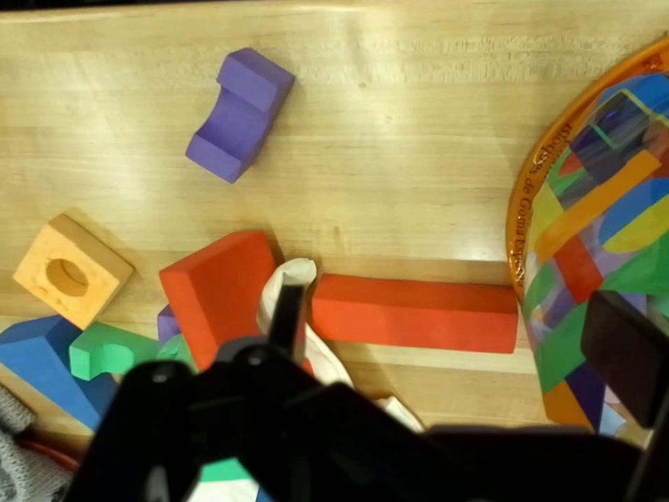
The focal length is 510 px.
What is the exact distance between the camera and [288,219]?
394 mm

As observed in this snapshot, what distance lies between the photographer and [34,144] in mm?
413

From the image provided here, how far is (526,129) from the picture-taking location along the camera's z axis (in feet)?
1.089

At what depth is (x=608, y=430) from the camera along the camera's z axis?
0.173 meters

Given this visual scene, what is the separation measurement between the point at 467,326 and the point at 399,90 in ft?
0.566

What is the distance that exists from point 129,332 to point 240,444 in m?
0.417

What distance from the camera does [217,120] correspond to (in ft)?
1.132

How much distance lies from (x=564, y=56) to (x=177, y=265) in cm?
28.7

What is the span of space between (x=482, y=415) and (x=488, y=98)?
27.7 centimetres

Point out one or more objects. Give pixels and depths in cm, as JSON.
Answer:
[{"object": "purple notched block", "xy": [240, 114], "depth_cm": 34.1}, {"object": "long red block", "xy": [415, 314], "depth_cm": 36.9}]

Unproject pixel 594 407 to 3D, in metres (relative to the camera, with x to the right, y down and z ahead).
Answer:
(0.093, 0.056, 0.179)

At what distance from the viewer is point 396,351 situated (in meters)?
0.434

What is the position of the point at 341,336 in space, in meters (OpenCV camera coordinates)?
(0.005, 0.065, 0.389)

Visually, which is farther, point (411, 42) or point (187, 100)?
point (187, 100)

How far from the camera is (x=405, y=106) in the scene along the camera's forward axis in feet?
1.109

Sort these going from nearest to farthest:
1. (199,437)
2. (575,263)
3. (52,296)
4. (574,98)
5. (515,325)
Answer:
(199,437), (575,263), (574,98), (515,325), (52,296)

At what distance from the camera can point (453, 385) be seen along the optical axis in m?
0.441

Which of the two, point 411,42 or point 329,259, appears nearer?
point 411,42
